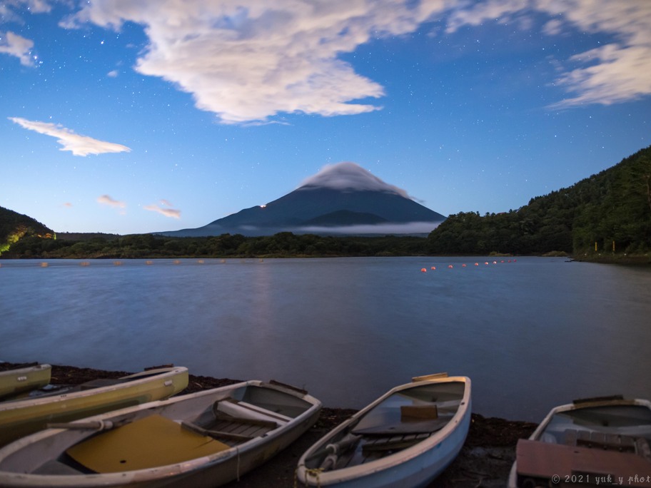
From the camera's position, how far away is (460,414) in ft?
17.5

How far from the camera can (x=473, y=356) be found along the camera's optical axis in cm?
1336

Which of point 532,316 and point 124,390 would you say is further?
point 532,316

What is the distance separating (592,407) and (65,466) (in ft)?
19.5

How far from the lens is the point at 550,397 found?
29.4 feet

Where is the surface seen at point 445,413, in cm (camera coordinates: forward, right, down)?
(604, 157, 223)

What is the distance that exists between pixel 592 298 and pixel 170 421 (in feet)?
100

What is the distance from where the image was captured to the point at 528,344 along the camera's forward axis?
14.9 meters

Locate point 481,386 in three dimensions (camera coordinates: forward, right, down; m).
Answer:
(9.78, 3.31, 3.03)

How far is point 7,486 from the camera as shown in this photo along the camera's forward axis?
3.39 m

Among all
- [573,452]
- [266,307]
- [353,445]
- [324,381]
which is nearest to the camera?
[573,452]

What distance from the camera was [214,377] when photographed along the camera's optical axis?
10.6m

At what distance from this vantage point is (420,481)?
4.54 m

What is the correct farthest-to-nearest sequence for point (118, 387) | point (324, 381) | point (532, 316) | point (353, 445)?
point (532, 316) > point (324, 381) > point (118, 387) > point (353, 445)

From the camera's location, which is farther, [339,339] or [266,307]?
[266,307]

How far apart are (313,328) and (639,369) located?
36.2 feet

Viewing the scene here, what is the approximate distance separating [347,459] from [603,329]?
16896mm

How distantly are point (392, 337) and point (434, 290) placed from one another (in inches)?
898

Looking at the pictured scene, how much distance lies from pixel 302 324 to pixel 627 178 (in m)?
68.8

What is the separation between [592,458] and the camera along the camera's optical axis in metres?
4.17

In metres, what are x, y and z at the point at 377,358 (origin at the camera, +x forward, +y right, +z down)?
(12.85, 1.47, 3.21)

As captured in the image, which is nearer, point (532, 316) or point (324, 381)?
point (324, 381)

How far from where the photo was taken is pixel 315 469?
4.00 m
